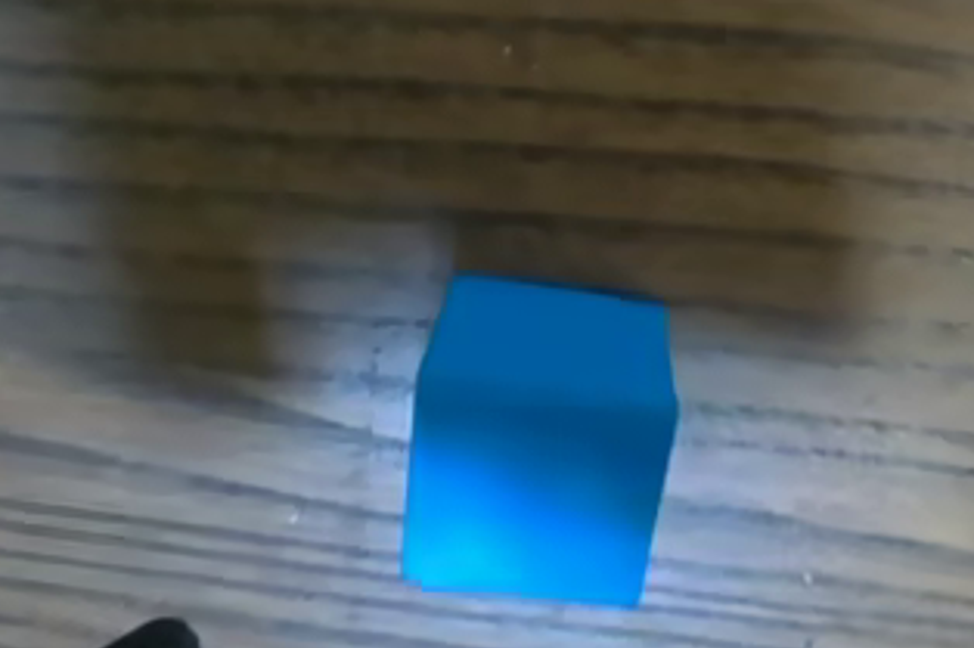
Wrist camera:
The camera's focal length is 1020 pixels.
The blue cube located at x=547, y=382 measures 1.0 in across.
